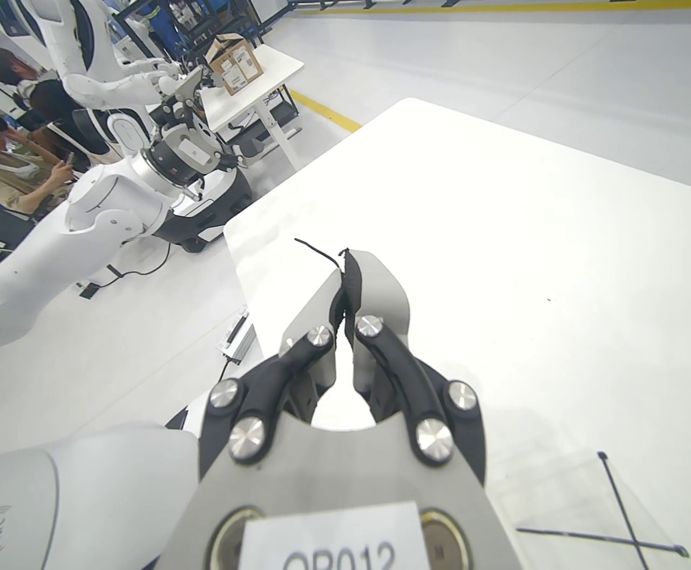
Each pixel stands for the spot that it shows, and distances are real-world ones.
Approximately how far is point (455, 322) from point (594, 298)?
15.2 centimetres

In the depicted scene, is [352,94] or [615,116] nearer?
[615,116]

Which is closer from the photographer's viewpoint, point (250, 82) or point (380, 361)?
point (380, 361)

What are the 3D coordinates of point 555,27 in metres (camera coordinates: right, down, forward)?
(1.186, -1.471, 1.472)

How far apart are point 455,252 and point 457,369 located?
16.5cm

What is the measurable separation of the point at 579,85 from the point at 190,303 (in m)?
2.416

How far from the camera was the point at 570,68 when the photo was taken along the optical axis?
4.246 ft

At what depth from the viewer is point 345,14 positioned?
9.464ft

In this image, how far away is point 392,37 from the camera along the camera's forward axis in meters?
2.213

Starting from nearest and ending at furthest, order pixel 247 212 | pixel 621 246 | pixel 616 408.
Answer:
pixel 616 408
pixel 621 246
pixel 247 212

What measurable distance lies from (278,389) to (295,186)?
0.591 m

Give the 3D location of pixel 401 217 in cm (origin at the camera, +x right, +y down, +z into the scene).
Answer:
(7.0, -8.9, 43.2)

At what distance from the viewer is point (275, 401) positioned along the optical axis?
6.4 cm

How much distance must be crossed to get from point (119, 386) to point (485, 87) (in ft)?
8.980

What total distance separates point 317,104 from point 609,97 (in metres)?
2.008

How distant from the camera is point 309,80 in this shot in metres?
2.464

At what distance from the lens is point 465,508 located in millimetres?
48

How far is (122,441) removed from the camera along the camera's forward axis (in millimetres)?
344

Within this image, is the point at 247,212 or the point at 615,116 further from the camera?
the point at 615,116

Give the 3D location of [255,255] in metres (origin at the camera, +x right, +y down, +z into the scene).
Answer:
(-0.234, -0.026, 0.525)

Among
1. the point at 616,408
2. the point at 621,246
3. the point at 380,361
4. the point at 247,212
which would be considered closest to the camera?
the point at 380,361

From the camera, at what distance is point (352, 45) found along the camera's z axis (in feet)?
8.071

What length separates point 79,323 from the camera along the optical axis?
5.783 ft
